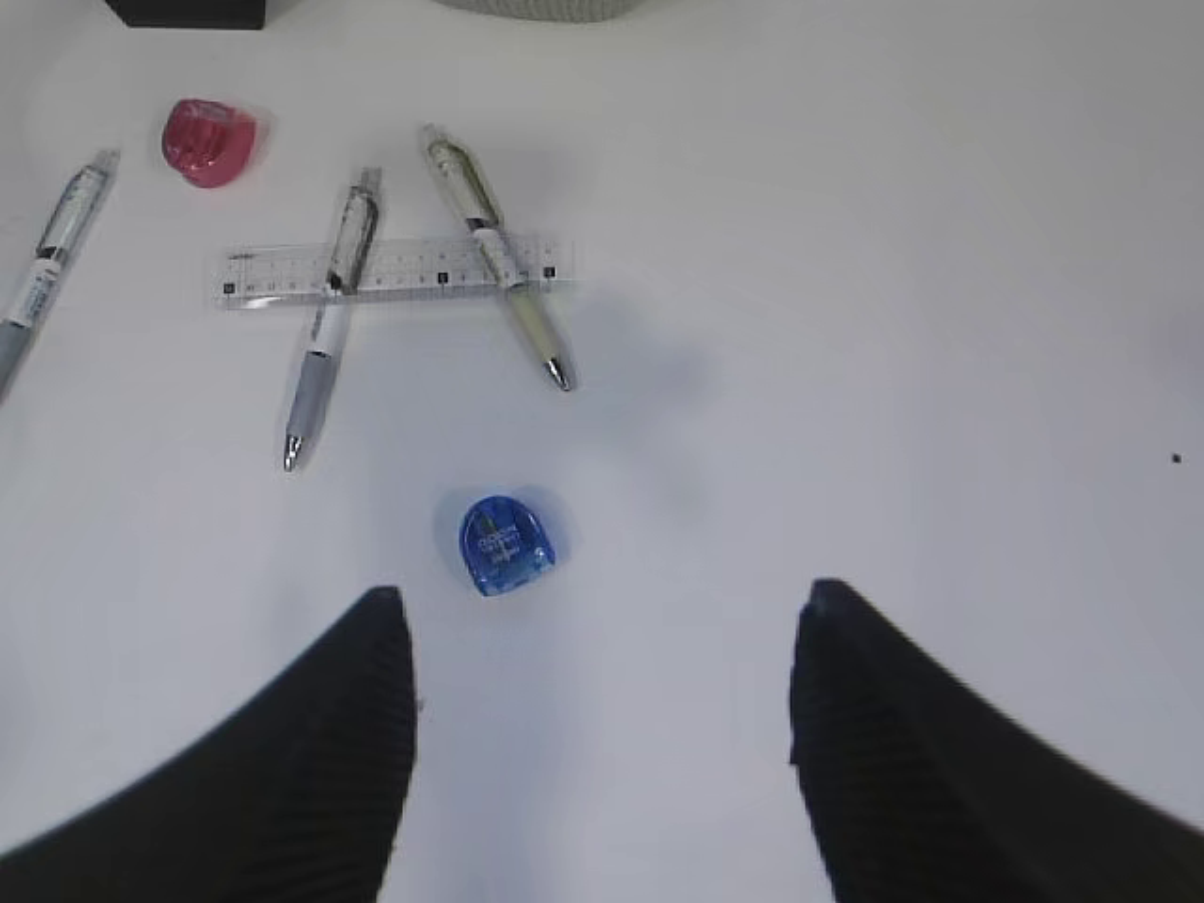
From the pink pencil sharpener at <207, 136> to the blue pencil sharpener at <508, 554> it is twenty-five centimetres.
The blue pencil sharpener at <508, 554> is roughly four centimetres across.
